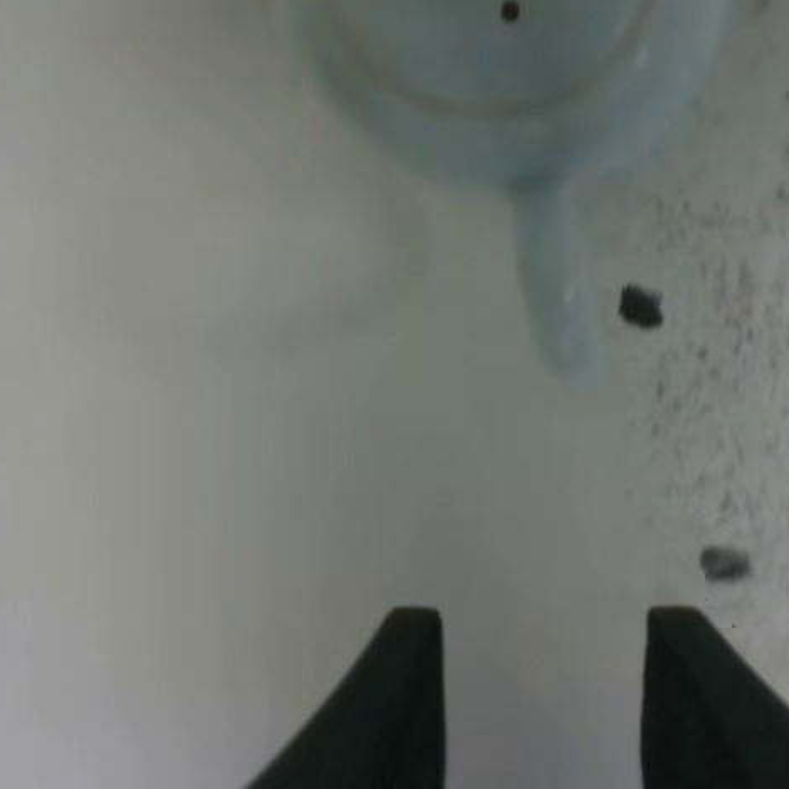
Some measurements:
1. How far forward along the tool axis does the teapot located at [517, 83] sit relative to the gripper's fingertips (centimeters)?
11.8 cm.
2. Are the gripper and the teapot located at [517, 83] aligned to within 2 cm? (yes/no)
No.
